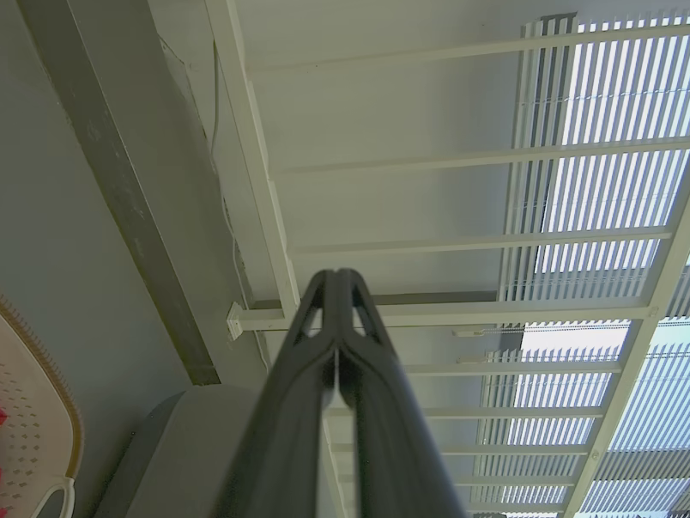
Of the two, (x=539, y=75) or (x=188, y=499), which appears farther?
(x=539, y=75)

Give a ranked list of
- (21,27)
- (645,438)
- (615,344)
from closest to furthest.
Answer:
1. (21,27)
2. (615,344)
3. (645,438)

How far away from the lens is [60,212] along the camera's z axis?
1.958 feet

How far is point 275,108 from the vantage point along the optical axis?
97.5 cm

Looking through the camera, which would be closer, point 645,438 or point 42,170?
point 42,170

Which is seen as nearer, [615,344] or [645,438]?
[615,344]

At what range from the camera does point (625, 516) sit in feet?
5.810

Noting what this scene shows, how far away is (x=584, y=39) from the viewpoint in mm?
789

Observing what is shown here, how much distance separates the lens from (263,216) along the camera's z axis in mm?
856

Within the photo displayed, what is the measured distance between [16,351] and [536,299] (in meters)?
1.051

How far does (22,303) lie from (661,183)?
1152 mm

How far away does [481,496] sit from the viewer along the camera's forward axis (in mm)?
1450

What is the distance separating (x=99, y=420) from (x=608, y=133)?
3.587 ft

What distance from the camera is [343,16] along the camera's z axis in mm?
814

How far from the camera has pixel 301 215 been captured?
111.2 centimetres

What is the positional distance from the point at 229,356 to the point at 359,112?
0.666 m

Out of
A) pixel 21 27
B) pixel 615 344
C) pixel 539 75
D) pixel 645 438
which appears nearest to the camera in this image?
pixel 21 27

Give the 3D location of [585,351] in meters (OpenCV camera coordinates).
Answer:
(0.624, 0.241, 1.115)

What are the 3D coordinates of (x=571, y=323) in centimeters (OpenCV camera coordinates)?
(56.2, 16.0, 107.0)

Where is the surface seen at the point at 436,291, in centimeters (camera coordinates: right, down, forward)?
(24.9, 8.9, 117.0)

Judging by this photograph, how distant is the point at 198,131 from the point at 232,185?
0.511 ft

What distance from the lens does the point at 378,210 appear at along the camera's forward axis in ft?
3.608

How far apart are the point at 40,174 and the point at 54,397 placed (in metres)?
0.319
